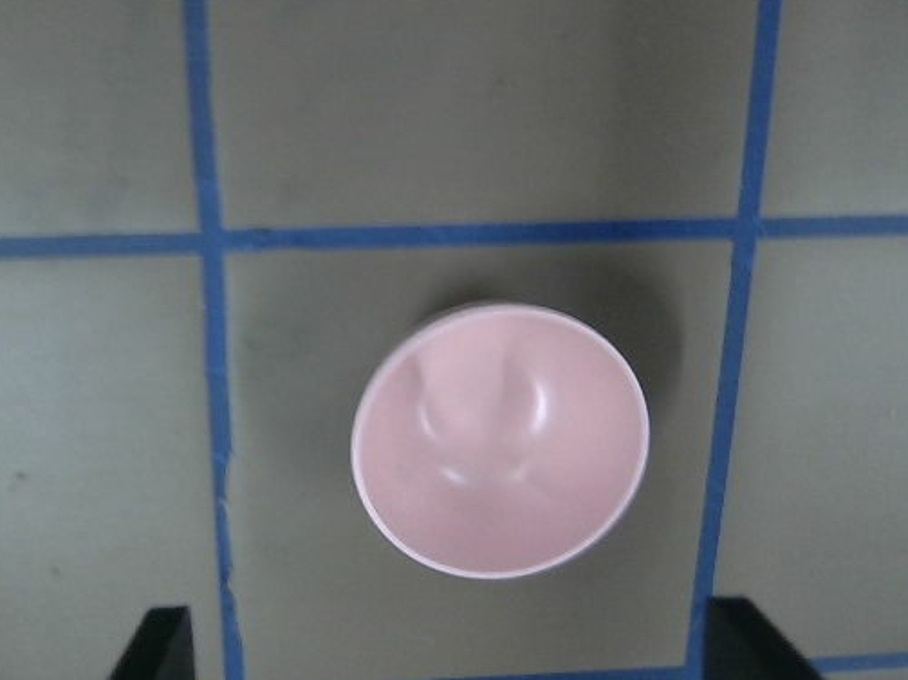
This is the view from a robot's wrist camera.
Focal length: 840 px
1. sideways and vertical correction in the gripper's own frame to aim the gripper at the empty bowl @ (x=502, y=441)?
Right: 4.2 cm; down: 2.0 cm.
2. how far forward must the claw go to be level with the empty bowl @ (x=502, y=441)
22.4 cm.
